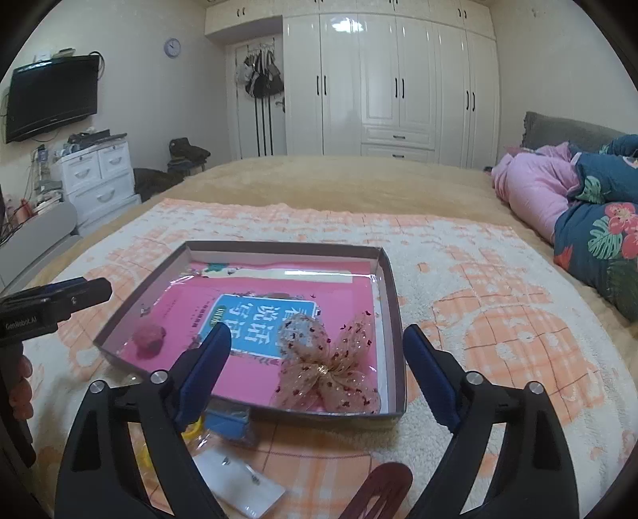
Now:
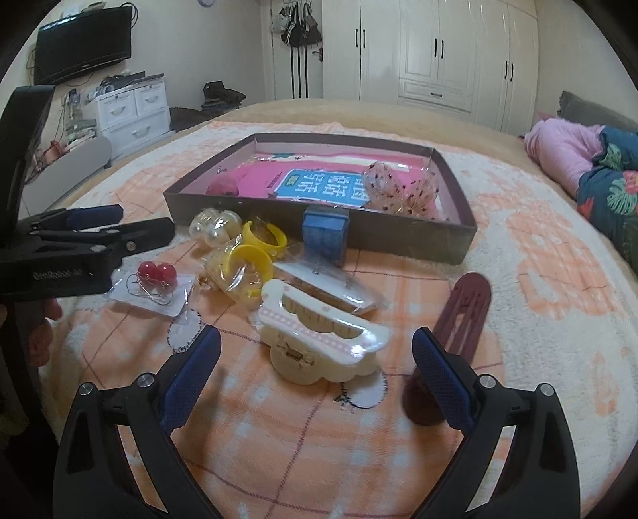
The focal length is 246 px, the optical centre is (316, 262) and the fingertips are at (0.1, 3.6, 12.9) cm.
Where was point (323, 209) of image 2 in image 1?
[224, 408]
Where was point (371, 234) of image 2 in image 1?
[283, 418]
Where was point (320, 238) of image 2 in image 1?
[224, 437]
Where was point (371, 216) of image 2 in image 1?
[276, 413]
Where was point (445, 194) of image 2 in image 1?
[387, 329]
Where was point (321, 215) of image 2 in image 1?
[222, 417]
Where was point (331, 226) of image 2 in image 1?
[229, 432]
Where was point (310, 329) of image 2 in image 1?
out of view
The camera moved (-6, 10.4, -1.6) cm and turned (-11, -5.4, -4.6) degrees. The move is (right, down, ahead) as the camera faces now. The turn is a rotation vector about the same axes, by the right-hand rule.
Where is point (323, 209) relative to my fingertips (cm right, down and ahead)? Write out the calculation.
Match in image 1: (224, 408)
Lens distortion: too large to triangulate
Estimated depth ~ 17.5 cm
Right of the camera = (x - centre x) * depth / focal length = (323 - 316) * 17.5 / 246 = 0.5 cm
Down from the camera = (y - centre y) * depth / focal length = (209 - 262) * 17.5 / 246 = -3.8 cm
From the fingertips = (right, down, depth) - fingertips = (0.5, -3.8, 17.5) - (0.1, 3.6, 12.9) = (0.4, -7.4, 4.6) cm
Between the fingers? no
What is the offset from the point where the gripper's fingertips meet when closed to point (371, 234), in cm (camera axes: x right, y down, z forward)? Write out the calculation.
Match in image 1: (283, 418)
Lens distortion: too large to triangulate
Estimated depth ~ 19.0 cm
Right of the camera = (x - centre x) * depth / focal length = (371 - 316) * 19.0 / 246 = 4.2 cm
Down from the camera = (y - centre y) * depth / focal length = (234 - 262) * 19.0 / 246 = -2.2 cm
From the fingertips = (right, down, depth) - fingertips = (4.2, -2.2, 19.0) - (0.1, 3.6, 12.9) = (4.1, -5.8, 6.1) cm
Between the fingers? no
